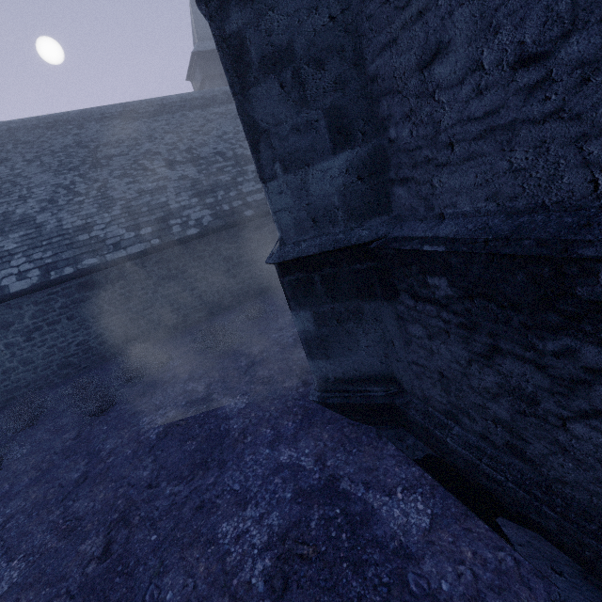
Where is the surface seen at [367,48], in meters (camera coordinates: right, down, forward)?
(0.55, -2.11, 2.51)

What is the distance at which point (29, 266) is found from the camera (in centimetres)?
863

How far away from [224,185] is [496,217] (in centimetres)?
1066

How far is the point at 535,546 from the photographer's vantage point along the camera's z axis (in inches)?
94.4

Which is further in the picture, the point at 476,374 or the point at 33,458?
the point at 33,458

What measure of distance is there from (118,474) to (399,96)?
19.7ft

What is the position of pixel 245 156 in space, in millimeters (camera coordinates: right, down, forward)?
(-2264, -5940, 12383)

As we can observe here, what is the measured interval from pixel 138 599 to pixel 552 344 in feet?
13.8

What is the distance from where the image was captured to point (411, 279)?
2.79 meters

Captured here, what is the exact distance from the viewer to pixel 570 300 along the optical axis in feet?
5.61

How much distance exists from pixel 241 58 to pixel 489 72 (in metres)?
2.26

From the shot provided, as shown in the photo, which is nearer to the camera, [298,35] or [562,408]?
[562,408]

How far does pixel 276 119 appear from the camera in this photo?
3.04 m

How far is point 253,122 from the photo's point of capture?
3.13 meters

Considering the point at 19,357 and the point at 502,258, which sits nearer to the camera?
the point at 502,258

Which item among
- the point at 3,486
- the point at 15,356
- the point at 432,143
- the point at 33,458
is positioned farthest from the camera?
the point at 15,356

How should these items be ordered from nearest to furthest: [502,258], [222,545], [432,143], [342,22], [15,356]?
[502,258] < [432,143] < [342,22] < [222,545] < [15,356]

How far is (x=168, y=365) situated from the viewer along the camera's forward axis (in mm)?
7914

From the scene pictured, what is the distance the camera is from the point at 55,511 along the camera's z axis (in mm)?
4277

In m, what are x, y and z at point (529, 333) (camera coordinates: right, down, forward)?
(1.51, 0.22, 2.00)

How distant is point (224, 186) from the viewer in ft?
36.6

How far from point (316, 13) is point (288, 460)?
4.75m

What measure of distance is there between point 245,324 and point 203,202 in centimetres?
480
